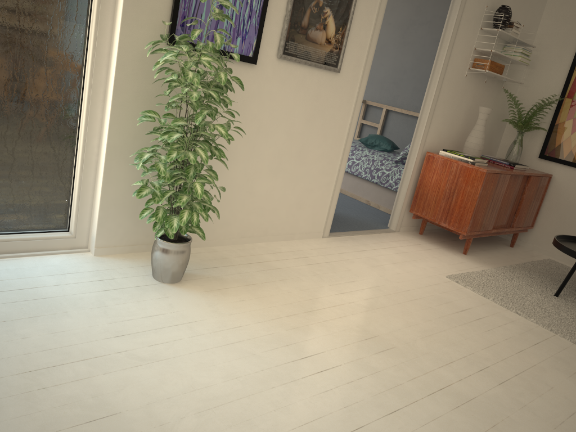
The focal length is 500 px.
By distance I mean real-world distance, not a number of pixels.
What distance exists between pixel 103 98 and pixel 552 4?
13.7 feet

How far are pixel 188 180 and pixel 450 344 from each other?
151 centimetres

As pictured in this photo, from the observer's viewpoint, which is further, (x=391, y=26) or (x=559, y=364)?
(x=391, y=26)

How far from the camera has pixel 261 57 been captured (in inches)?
111

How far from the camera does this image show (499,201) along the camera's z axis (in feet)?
13.3

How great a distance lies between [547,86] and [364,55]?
2297mm

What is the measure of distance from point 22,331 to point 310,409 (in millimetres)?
1091

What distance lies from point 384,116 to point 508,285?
299cm

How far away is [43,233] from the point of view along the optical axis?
8.14 ft

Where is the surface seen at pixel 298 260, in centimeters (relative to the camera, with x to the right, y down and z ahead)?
(7, 30, 314)

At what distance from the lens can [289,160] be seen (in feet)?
10.6

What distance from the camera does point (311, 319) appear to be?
2.41 meters

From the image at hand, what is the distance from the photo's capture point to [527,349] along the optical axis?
2614mm

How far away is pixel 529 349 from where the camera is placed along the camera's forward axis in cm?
262

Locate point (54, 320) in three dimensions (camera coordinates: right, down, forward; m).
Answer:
(-0.91, 0.42, 1.94)

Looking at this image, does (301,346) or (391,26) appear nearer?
(301,346)

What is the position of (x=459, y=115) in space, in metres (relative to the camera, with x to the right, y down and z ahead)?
(1.48, -0.84, 4.32)

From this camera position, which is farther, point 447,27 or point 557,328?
point 447,27

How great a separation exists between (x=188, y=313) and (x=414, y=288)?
1517mm

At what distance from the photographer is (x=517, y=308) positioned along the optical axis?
3.12 m

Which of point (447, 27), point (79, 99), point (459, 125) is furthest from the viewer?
point (459, 125)

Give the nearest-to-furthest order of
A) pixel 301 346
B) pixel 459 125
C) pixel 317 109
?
1. pixel 301 346
2. pixel 317 109
3. pixel 459 125

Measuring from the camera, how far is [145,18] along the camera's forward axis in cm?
234
